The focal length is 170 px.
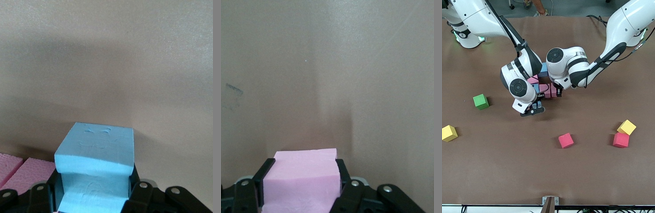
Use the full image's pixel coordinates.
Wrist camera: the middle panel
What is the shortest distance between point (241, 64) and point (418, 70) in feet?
0.59

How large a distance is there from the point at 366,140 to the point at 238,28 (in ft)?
0.57

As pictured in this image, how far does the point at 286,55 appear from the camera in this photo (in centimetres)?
17.2

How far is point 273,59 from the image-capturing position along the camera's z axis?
0.565ft

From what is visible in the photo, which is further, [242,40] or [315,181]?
[242,40]

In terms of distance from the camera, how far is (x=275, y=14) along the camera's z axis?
0.558 feet

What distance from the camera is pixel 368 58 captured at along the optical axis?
0.17 m

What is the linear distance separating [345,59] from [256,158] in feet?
0.46

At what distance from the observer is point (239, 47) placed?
0.559 ft

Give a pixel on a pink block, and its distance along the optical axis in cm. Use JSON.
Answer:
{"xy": [304, 171], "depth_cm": 12.7}

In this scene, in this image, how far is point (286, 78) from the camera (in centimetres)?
17.4

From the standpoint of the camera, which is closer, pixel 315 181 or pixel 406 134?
pixel 315 181

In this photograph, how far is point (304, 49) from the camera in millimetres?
173

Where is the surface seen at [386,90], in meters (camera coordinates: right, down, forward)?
(0.059, -0.016, 0.177)

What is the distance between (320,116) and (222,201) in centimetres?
10.7

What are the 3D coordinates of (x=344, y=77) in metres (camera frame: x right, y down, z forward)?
(0.017, -0.029, 0.175)

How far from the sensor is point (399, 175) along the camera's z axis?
0.18m
